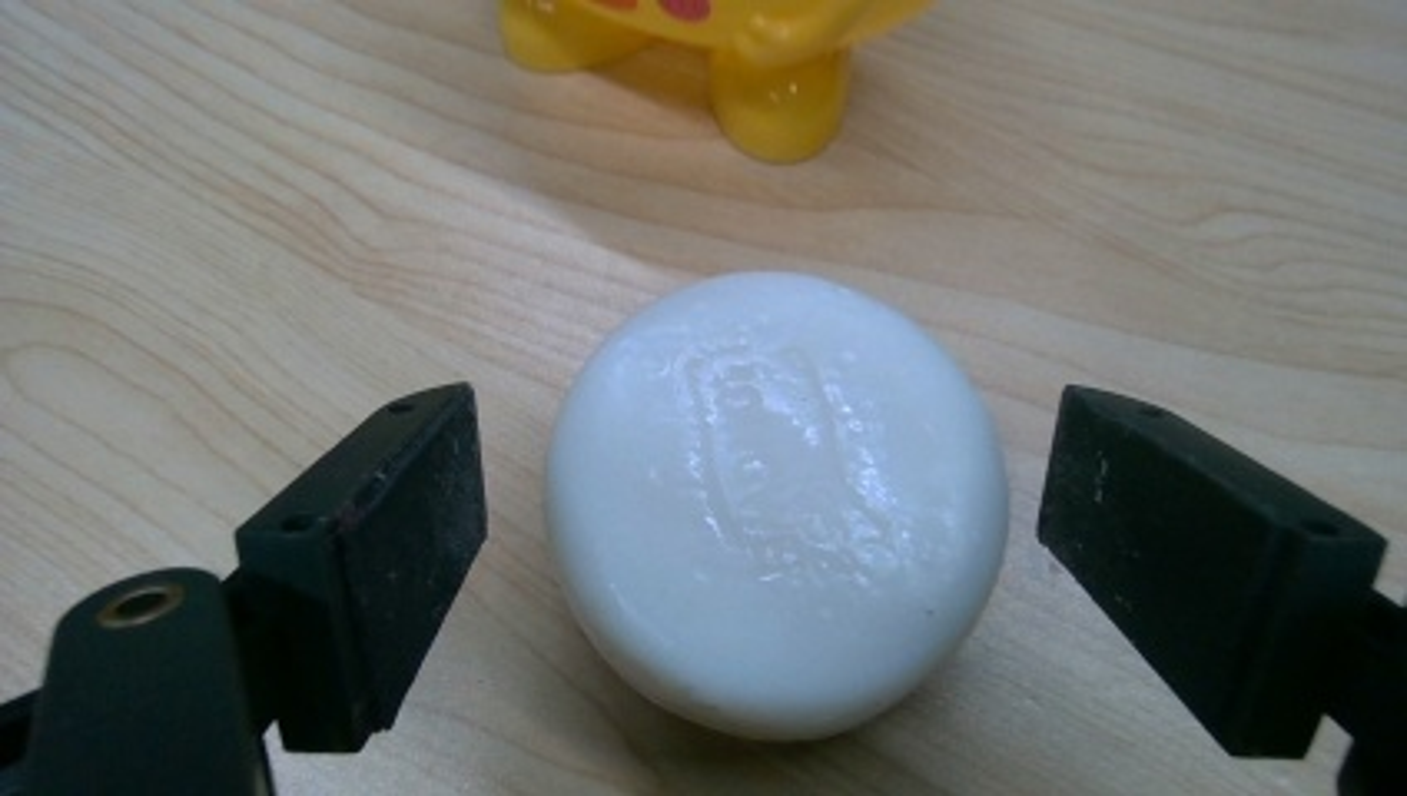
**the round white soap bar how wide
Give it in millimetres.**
about 61 millimetres

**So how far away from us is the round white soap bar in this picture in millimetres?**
about 94 millimetres

